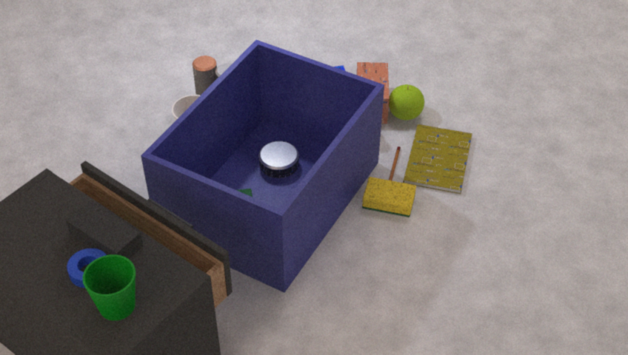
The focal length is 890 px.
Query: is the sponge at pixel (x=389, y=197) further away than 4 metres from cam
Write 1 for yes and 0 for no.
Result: 0
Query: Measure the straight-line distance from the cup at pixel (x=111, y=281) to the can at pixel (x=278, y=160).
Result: about 0.62 metres
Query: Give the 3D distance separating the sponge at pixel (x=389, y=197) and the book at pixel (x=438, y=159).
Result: about 0.18 metres
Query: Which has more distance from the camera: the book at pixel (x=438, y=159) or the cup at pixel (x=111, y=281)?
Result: the book
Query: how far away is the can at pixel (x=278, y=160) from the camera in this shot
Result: about 1.87 metres
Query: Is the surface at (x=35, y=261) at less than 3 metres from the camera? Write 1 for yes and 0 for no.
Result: 1
